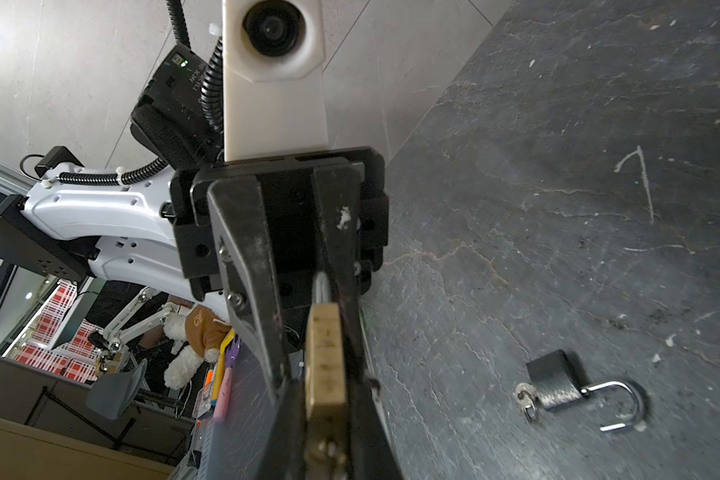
**Question:** Pick whichever of the black padlock located at (556, 380) and the key located at (323, 454) is closer to the fingertips.
**Answer:** key

